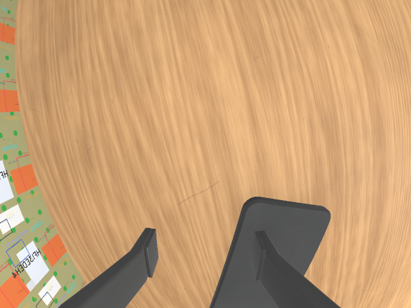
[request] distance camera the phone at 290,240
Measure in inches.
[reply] 5.5
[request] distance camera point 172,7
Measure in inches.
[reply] 4.6
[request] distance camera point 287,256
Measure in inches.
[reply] 5.6
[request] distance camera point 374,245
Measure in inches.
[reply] 6.0
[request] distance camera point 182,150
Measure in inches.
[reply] 5.3
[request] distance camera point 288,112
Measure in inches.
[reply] 5.1
